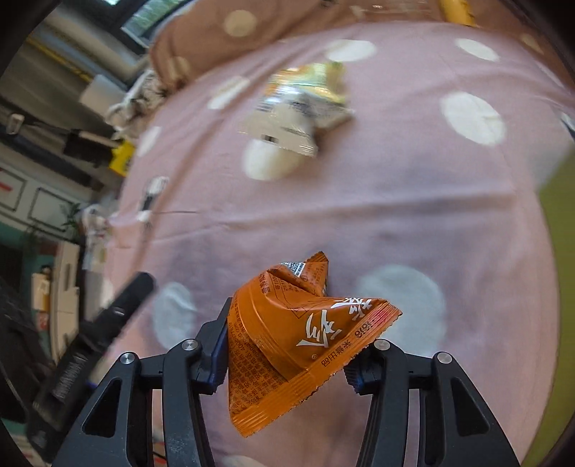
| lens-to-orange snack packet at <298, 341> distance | 0.073 metres |
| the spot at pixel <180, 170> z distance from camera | 0.256 metres |
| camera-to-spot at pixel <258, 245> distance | 0.180 metres |
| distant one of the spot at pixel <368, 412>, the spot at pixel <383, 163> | The spot at pixel <383, 163> |
